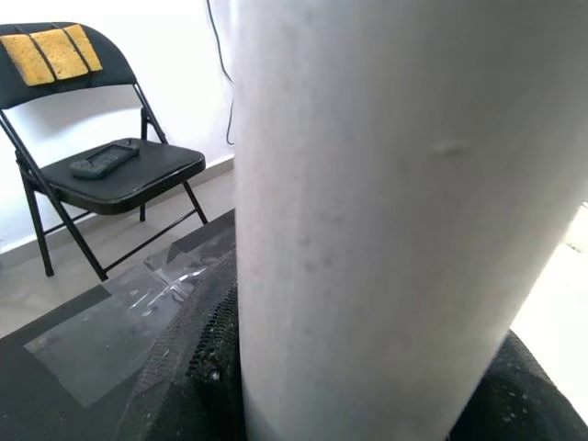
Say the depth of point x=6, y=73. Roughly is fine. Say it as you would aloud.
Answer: Eighty-seven centimetres
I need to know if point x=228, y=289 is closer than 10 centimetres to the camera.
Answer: Yes
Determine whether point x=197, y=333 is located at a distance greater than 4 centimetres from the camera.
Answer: Yes
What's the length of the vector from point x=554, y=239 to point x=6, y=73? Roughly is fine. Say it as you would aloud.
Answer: One hundred thirteen centimetres
